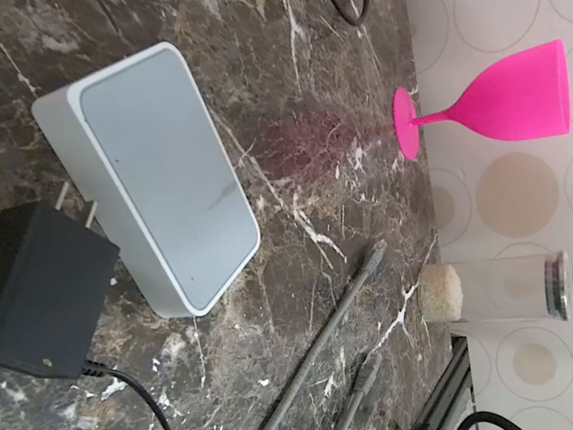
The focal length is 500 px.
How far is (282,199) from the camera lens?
1.132ft

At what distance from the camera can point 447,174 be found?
691 millimetres

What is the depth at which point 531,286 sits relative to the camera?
1.602ft

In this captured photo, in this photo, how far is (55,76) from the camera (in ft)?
0.73

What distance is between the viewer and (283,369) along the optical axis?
0.32 metres

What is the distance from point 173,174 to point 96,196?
0.03 meters

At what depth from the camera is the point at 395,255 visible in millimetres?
507

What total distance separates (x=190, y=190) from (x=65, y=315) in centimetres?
8.2

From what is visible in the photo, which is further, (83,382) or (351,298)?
(351,298)

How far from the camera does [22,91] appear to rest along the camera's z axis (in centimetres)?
21.0

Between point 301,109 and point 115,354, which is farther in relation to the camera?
point 301,109

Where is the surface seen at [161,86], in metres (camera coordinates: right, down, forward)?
(-0.053, -0.051, 0.238)

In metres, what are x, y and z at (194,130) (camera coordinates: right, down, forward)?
(-0.042, -0.035, 0.251)

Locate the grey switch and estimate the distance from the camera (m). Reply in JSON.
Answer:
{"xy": [149, 177], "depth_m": 0.224}

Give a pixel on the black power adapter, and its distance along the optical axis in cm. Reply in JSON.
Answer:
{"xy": [37, 290], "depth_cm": 17.4}

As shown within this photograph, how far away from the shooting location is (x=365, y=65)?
0.49 meters

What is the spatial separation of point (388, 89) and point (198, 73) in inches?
11.44

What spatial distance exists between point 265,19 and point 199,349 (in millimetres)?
210

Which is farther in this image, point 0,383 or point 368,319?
point 368,319
